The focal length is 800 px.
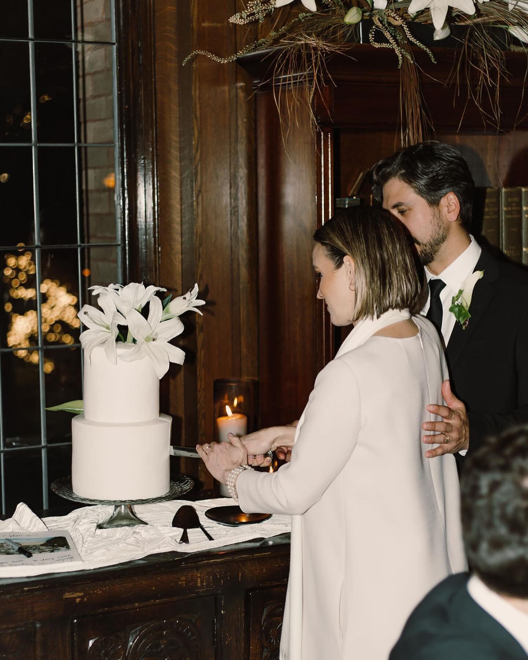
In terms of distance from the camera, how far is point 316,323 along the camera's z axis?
281 cm

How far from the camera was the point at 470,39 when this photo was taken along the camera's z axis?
2807 mm

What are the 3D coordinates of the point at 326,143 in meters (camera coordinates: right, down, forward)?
(0.21, -0.63, 2.72)

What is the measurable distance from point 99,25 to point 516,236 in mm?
1788

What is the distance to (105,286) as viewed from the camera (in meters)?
3.24

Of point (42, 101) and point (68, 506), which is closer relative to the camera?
point (68, 506)

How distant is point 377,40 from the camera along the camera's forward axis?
2777 millimetres

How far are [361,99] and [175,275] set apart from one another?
37.4 inches

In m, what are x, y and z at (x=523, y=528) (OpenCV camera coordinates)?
(0.24, 0.18, 0.75)

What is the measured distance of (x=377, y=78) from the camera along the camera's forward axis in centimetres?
271

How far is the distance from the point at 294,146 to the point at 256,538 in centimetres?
143

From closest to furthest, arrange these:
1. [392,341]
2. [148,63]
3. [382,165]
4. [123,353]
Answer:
[392,341] < [123,353] < [382,165] < [148,63]

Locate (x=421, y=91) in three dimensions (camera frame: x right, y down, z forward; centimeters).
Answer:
(54, -82, 276)

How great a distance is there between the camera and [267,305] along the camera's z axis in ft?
9.95

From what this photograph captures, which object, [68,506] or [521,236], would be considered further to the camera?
[521,236]

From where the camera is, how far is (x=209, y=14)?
117 inches

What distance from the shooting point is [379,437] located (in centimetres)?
160

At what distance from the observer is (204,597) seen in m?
1.96

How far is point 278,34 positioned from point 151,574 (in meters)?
1.84

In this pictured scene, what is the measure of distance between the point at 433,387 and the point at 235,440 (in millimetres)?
559

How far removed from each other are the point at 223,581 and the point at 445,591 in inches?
46.8

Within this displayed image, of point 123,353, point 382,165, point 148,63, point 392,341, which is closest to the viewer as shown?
point 392,341

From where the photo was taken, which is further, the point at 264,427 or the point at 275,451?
the point at 264,427
